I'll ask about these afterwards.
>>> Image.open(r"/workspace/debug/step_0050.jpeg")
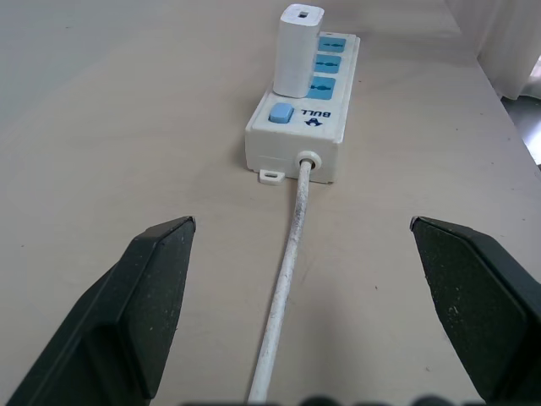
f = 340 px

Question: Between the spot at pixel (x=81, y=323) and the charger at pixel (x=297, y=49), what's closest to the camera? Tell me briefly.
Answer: The spot at pixel (x=81, y=323) is nearer the lens.

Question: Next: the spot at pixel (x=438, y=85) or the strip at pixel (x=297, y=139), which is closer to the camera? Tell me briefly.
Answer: The strip at pixel (x=297, y=139) is in front.

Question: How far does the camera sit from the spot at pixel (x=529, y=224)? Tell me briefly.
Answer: Somewhere near 18.1 cm.

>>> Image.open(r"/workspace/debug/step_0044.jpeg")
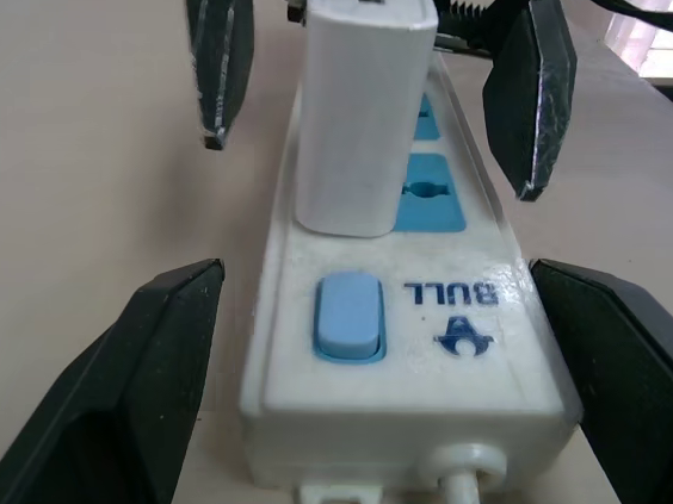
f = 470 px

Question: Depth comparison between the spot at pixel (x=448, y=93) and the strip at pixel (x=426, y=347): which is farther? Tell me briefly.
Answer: The spot at pixel (x=448, y=93), it's more distant.

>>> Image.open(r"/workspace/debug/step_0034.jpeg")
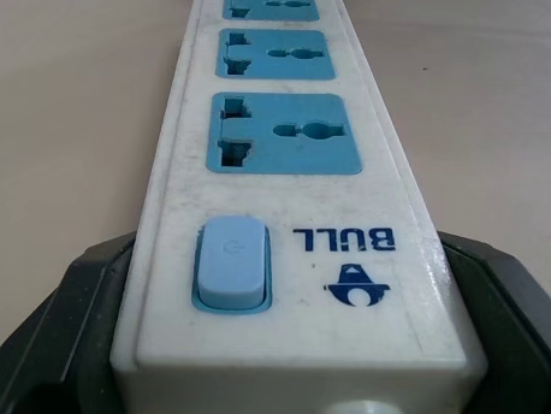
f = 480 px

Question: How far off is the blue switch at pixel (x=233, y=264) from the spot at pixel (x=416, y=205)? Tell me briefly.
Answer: Somewhere around 4.1 cm.

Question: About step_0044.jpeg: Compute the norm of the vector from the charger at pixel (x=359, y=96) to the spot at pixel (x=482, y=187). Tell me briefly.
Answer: Just about 5.0 cm.

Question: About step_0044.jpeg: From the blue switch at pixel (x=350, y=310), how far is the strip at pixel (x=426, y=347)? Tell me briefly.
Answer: I'd say 1.5 cm.

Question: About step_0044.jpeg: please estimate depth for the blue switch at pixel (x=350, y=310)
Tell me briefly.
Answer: The blue switch at pixel (x=350, y=310) sits about 8.6 cm away.

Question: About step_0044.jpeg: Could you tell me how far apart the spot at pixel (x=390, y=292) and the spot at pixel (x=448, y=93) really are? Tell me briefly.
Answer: 9.5 cm

